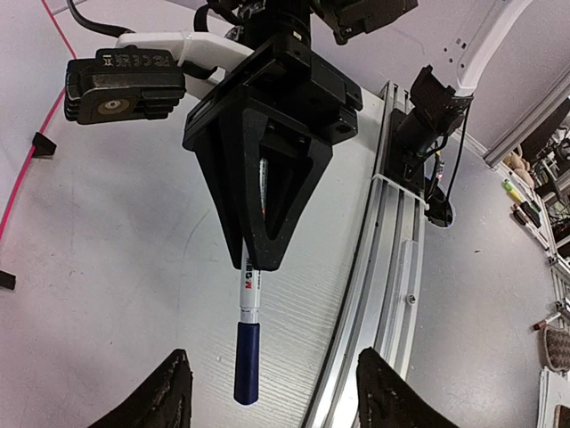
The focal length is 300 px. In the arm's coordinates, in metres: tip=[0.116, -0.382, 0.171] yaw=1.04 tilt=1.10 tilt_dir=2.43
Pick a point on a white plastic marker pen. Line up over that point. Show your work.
White plastic marker pen: pixel (246, 381)
Going straight down, the gripper lands at: (243, 373)
Offset right in the image ≈ 0.001 m
Offset up in the image ≈ -0.004 m
Image right, in the arm's axes = (cos(yaw), sin(yaw)) = (cos(1.04), sin(1.04)) = (0.506, 0.862)
Image up, in the arm's axes = (-sin(yaw), cos(yaw)) = (-0.862, 0.506)
Move = offset right × image right + offset up × image up = 0.001 × (0.506, 0.862) + (-0.004) × (-0.862, 0.506) = (0.004, -0.001) m
Goal = tip + move = (0.116, -0.382) + (0.004, -0.001) = (0.120, -0.383) m
Distance to move = √(0.004² + (-0.001)²) = 0.004 m
Lined up already (within 0.02 m)? 0.004 < 0.02, so yes
